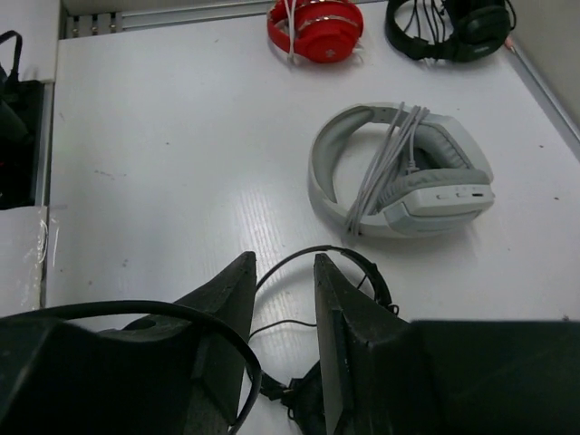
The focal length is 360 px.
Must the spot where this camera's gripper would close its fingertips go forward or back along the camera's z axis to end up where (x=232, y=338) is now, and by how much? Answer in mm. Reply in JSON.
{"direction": "back", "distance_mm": 59}

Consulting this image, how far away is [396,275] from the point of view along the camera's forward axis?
40.8 cm

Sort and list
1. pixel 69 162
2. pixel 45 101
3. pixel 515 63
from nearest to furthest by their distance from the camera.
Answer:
pixel 69 162 → pixel 45 101 → pixel 515 63

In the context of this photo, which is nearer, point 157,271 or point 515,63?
point 157,271

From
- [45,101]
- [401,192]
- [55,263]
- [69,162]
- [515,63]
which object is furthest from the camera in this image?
[515,63]

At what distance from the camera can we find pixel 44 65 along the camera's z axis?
51.1 cm

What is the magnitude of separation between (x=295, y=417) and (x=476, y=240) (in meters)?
0.29

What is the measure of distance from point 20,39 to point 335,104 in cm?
43.9

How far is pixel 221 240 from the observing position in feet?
1.36

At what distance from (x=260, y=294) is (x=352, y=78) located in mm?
352

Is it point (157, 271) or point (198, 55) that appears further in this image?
point (198, 55)

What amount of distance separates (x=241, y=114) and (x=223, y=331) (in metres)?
0.45

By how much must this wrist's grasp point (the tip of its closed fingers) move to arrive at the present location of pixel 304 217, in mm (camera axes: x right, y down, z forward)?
(13, -15, 285)

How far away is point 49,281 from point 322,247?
0.30 metres

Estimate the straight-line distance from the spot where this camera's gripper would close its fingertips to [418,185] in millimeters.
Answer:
241

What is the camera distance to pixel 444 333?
3.3 centimetres

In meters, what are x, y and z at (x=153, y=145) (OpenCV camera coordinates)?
(-0.191, -0.092, 0.468)

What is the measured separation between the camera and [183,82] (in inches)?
20.38

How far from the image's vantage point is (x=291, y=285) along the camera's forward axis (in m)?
0.40

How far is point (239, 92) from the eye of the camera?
514mm

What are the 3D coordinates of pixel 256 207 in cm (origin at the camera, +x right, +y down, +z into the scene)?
(-5.0, -1.0, 43.7)

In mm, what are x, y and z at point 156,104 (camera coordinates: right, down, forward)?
(-199, -155, 498)

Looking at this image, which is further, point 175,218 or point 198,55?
point 198,55

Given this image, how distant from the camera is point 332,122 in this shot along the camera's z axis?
43.9cm

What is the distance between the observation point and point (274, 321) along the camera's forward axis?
1.243 feet

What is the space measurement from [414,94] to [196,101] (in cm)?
32.1

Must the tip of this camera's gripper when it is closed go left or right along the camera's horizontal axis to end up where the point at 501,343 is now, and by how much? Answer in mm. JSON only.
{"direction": "right", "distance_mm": 25}
